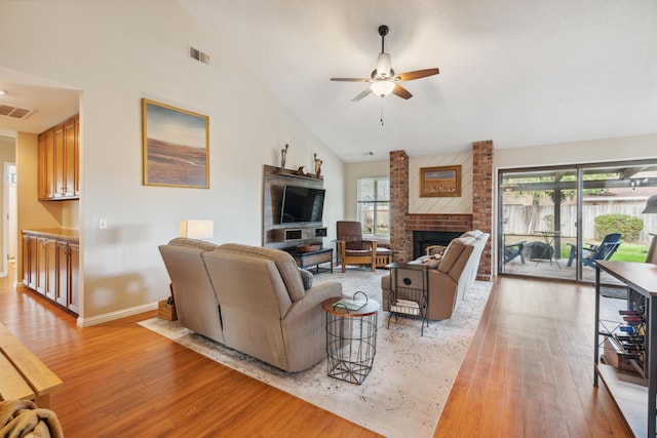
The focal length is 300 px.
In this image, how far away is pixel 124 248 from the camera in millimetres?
3600

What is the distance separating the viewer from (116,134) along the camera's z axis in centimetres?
350

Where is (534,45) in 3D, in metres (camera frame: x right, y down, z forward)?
(2.44, -2.06, 3.57)

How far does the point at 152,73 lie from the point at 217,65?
1063 millimetres

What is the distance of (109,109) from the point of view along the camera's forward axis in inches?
135

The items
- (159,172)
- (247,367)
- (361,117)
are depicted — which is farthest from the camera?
(361,117)

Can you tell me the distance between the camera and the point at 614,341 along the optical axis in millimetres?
2148

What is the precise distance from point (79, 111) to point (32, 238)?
229 centimetres

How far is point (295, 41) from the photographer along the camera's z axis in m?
4.22

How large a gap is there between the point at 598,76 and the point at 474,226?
2.96 m

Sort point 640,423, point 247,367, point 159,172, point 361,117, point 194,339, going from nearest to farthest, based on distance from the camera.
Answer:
point 640,423 → point 247,367 → point 194,339 → point 159,172 → point 361,117

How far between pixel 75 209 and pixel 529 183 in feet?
26.6

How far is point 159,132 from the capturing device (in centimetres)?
389

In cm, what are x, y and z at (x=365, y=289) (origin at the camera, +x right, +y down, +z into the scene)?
(61, 116, 494)

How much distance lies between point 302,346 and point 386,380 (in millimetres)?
693

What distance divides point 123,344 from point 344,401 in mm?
2246

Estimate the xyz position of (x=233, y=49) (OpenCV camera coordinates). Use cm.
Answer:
(-149, -265, 472)

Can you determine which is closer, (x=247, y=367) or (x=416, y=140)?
(x=247, y=367)

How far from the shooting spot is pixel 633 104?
432 cm

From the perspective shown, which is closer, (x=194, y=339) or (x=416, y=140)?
(x=194, y=339)

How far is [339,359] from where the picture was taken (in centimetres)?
256

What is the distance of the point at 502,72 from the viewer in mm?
4086

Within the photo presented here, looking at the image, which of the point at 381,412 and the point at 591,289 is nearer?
the point at 381,412
